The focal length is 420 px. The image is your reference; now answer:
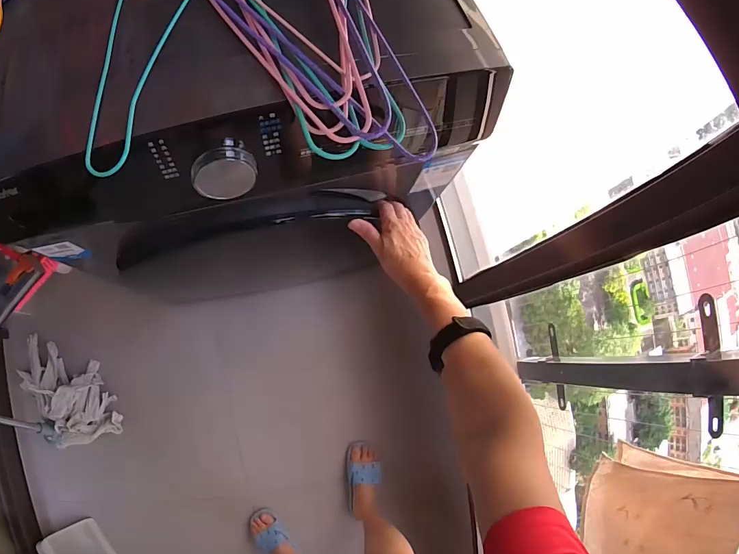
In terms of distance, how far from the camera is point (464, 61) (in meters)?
0.360

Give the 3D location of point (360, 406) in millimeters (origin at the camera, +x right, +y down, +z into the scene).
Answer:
(-15, 340, 1081)

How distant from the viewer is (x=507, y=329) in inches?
36.23

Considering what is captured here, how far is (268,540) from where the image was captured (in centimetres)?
101.0

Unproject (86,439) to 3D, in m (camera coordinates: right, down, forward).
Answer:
(-0.764, 0.474, 0.920)

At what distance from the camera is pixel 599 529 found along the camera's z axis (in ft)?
1.908

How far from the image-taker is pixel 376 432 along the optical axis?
108.8 cm

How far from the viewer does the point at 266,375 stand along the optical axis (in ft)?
3.421

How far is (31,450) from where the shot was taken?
0.974 meters

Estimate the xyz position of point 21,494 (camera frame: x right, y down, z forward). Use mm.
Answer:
(-1077, 747, 882)

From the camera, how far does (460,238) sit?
0.886m

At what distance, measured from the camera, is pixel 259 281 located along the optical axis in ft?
3.308
